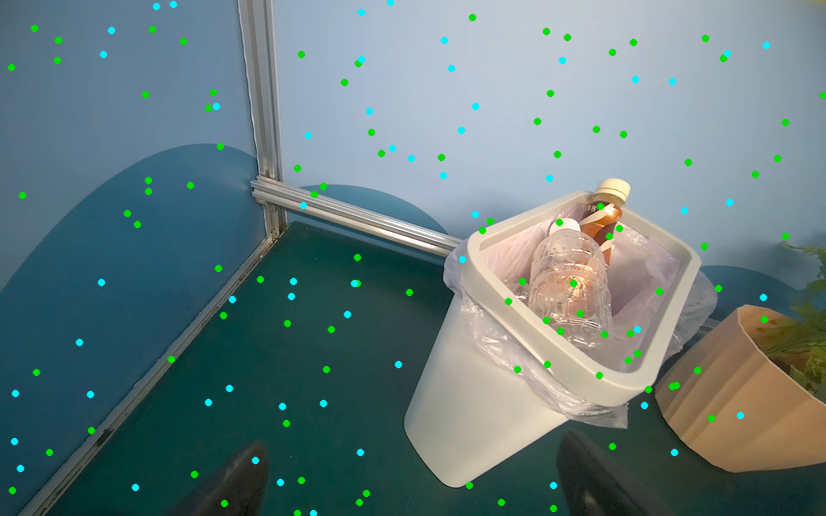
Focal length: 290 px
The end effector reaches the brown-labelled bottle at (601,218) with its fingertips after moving 0.209 m right, 0.004 m up and 0.235 m forward.
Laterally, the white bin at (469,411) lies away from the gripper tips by 0.057 m right.
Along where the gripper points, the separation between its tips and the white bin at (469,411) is 0.117 m.
